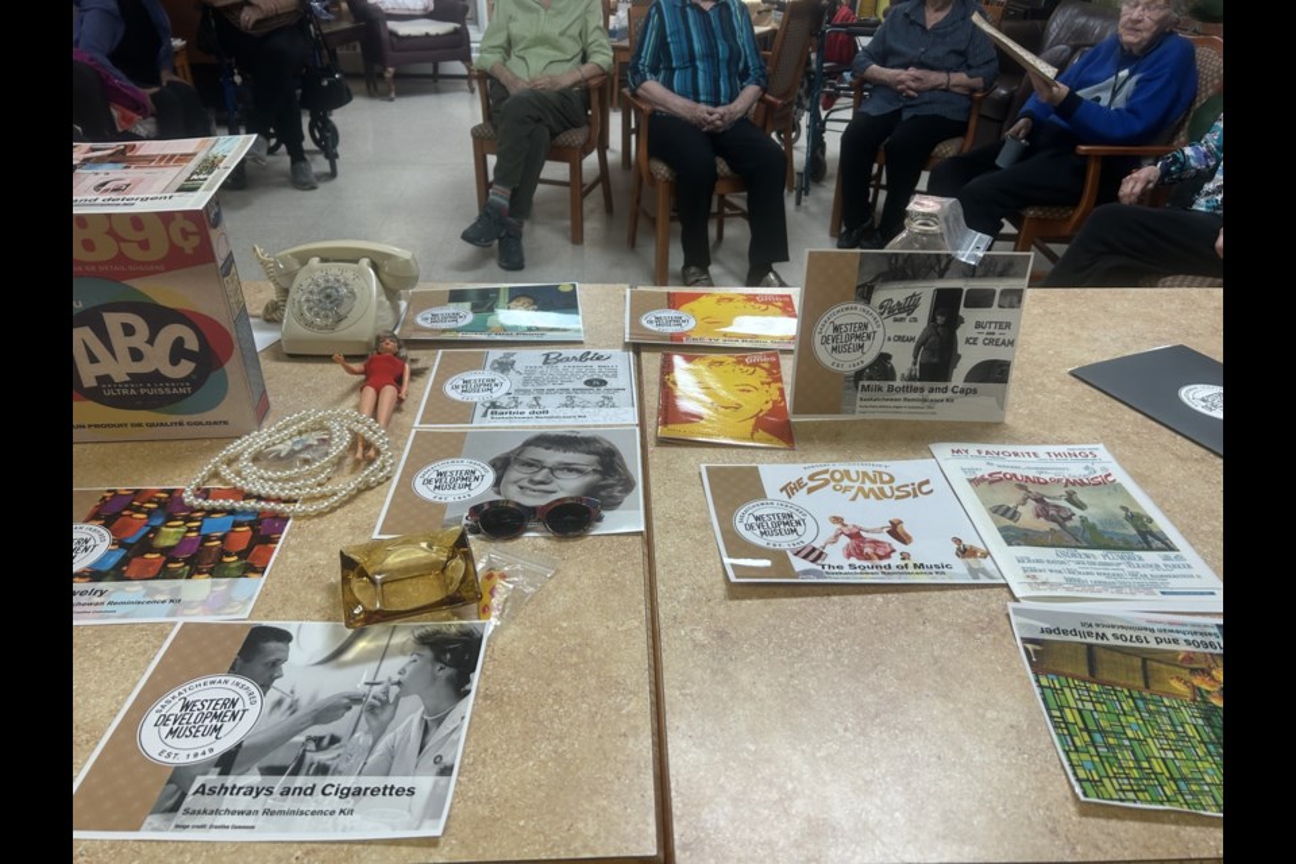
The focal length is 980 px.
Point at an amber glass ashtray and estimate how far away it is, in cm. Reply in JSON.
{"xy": [407, 577], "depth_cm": 75.7}
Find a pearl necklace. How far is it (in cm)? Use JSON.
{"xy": [303, 477], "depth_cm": 91.4}
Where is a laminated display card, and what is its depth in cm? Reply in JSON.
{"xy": [286, 735], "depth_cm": 67.3}
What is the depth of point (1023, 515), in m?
0.875
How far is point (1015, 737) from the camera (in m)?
0.681
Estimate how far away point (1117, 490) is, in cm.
91.1
